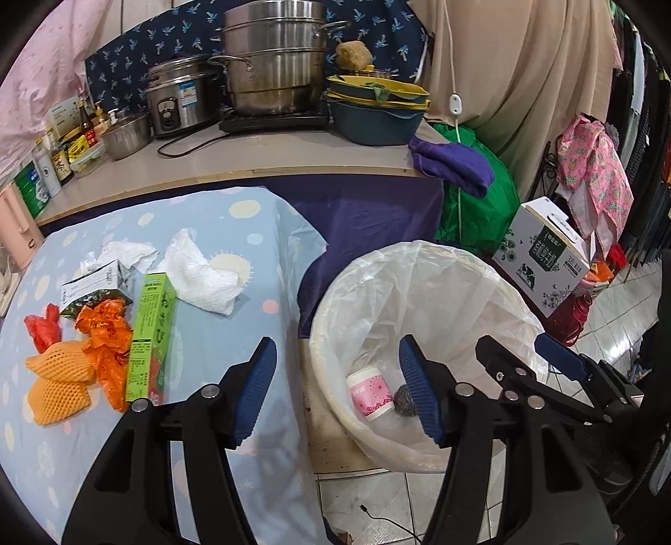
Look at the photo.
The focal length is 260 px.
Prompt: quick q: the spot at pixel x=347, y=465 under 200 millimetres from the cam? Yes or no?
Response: no

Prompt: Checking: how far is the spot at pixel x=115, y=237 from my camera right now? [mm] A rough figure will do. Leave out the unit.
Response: 329

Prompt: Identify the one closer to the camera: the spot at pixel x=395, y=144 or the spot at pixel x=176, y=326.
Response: spot at pixel x=176, y=326

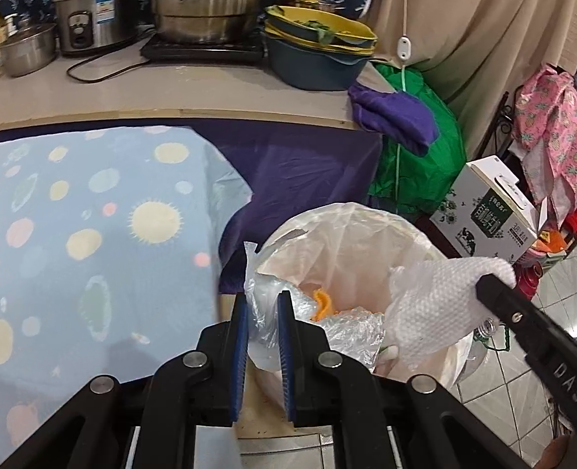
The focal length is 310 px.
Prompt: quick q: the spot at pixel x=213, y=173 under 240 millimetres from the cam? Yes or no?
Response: no

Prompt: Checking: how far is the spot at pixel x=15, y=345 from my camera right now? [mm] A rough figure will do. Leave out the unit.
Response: 199

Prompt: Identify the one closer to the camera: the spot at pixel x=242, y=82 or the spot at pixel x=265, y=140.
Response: spot at pixel x=242, y=82

